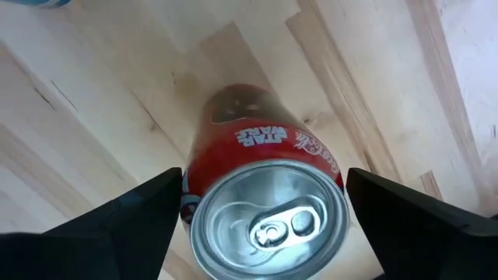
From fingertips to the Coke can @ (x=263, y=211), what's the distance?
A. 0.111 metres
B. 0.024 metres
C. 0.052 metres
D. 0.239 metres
B
